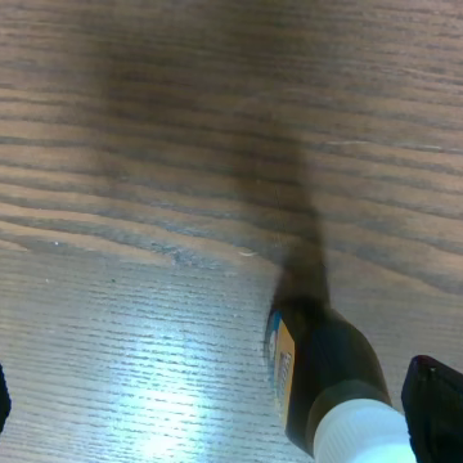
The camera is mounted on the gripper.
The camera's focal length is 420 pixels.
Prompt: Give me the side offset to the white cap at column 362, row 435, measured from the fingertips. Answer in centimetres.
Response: 4.4cm right

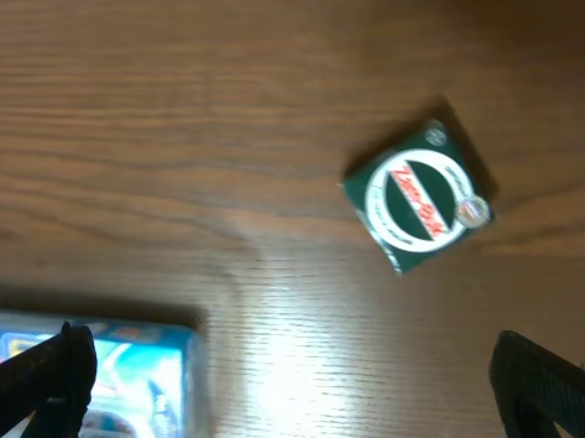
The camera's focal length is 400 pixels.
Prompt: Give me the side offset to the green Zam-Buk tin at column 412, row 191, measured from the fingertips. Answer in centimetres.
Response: 6.4cm right

